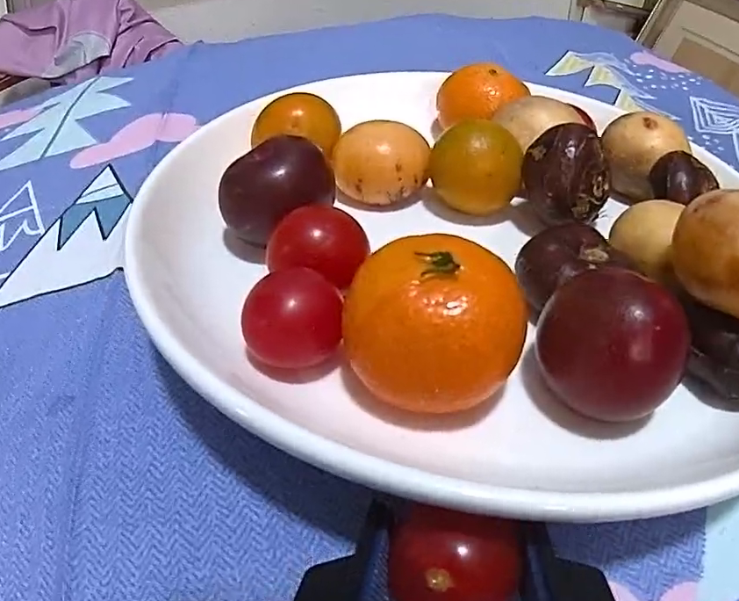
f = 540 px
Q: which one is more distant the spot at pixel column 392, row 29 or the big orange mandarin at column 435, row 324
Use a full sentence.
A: Comparing how far the spot at pixel column 392, row 29 and the big orange mandarin at column 435, row 324 are from the camera, the farther is the spot at pixel column 392, row 29.
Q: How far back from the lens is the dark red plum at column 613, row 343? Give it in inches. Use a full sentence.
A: Along the camera's viewing axis, the dark red plum at column 613, row 343 is 4.5 in out.
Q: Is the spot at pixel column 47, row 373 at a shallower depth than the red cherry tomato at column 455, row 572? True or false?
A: false
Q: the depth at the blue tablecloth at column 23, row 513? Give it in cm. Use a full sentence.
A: From where the picture was taken, the blue tablecloth at column 23, row 513 is about 12.4 cm away.
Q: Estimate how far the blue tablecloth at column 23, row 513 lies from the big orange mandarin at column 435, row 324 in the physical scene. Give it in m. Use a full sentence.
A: The segment joining the big orange mandarin at column 435, row 324 and the blue tablecloth at column 23, row 513 has a length of 0.128 m.
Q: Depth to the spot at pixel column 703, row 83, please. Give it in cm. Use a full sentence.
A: Seen from the camera, the spot at pixel column 703, row 83 lies at a depth of 41.5 cm.
